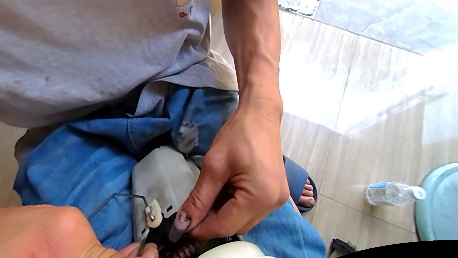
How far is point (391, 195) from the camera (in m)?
0.498
